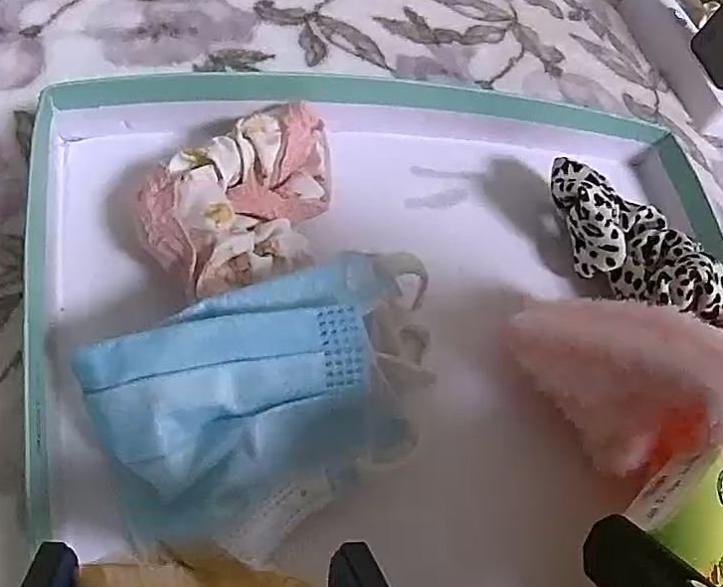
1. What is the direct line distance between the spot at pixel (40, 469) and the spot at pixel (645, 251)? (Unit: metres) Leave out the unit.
0.238
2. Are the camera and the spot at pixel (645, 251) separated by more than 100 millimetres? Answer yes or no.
yes
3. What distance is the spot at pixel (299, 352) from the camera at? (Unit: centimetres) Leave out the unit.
15.2
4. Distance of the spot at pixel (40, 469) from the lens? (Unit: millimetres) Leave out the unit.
142
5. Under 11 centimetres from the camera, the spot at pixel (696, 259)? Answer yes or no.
no
